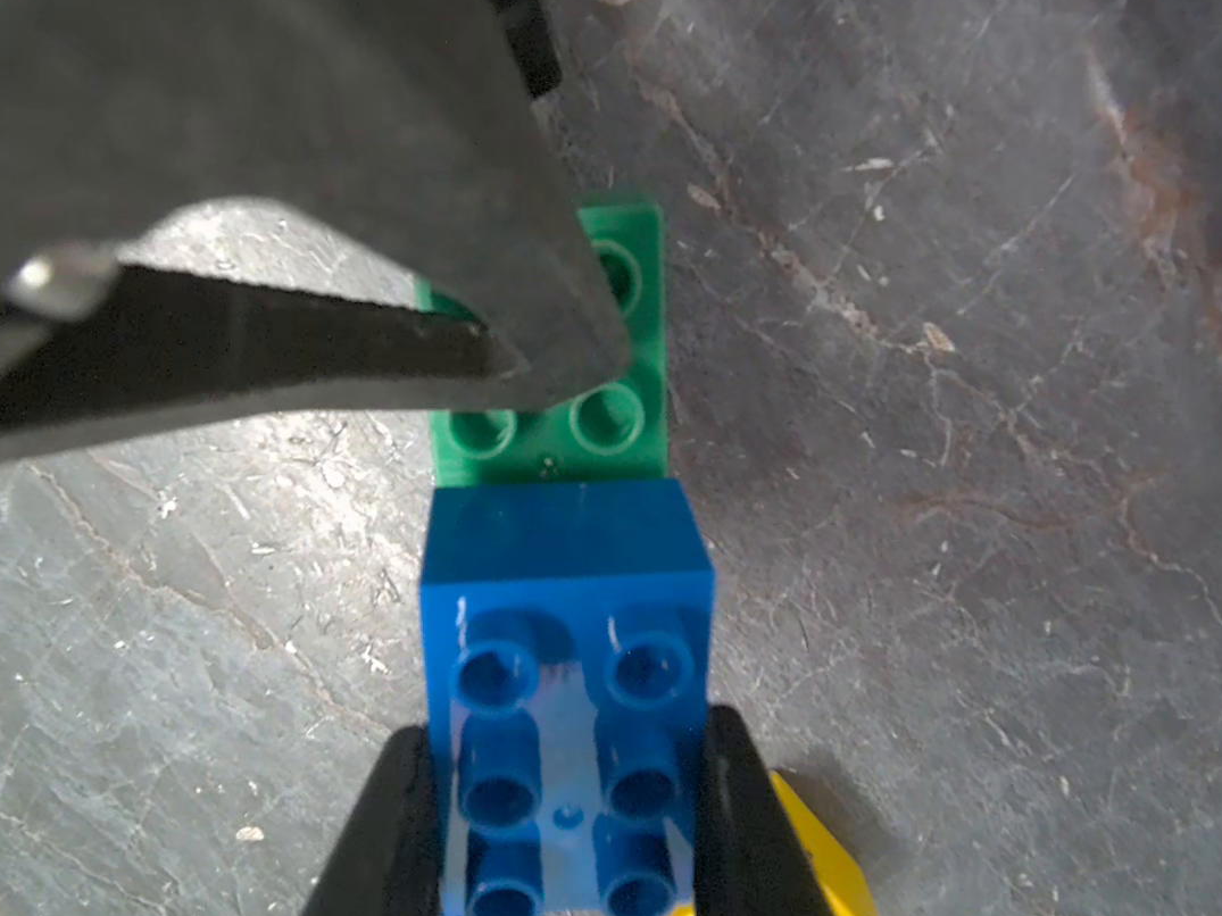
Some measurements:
With the gripper opened to 70 mm, will the blue brick at (567,576) fit between the fingers?
Yes.
